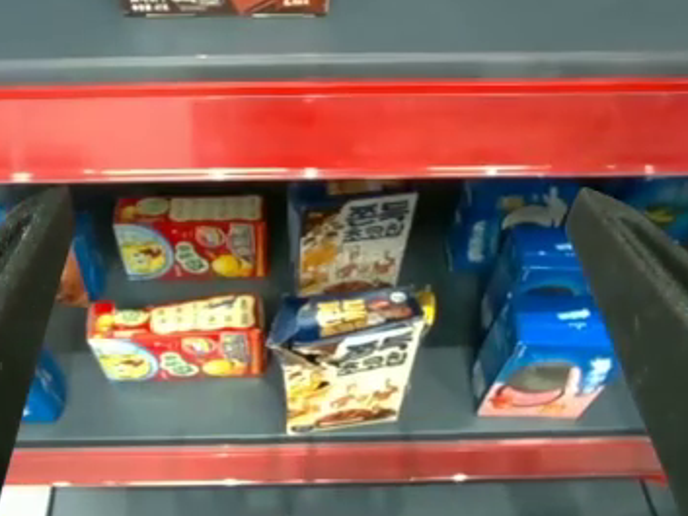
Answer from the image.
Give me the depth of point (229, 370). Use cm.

Around 58.1 cm.

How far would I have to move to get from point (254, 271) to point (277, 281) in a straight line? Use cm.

Around 2.6 cm.

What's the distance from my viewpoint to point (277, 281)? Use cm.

Around 65.3 cm.

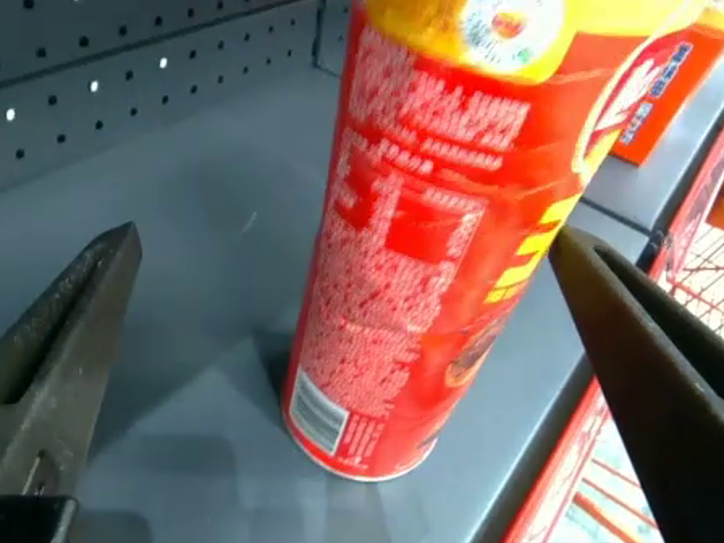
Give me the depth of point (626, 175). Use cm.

Around 40.7 cm.

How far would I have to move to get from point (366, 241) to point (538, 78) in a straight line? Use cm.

Around 5.7 cm.

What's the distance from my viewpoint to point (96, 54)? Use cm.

Around 28.2 cm.

